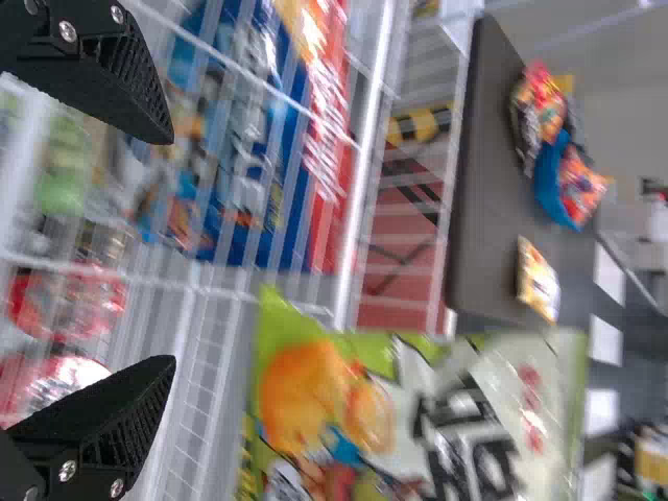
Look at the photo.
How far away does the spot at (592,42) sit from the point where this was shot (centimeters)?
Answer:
127.8 centimeters
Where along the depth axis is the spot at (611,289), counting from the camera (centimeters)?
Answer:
500.7 centimeters
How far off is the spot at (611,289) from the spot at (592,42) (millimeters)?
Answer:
4663 millimeters
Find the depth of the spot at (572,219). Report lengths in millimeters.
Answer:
1299 millimeters
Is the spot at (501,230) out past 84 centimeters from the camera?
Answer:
yes
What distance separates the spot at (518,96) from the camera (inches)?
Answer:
42.3 inches
